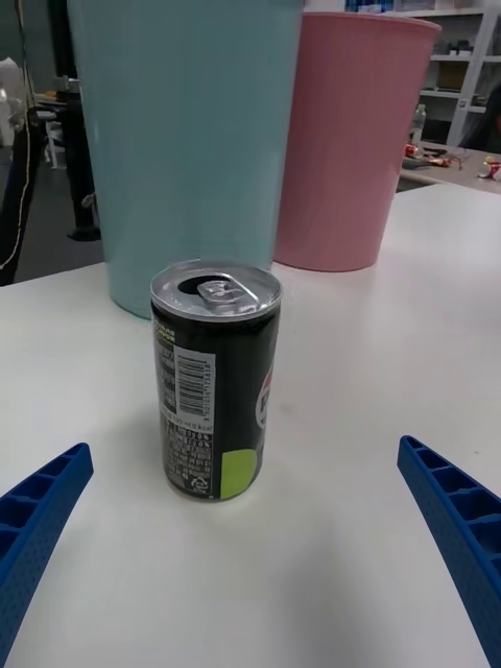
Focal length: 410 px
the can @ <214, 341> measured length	11.1 cm.
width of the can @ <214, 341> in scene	4.7 cm.
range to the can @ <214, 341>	14.7 cm.
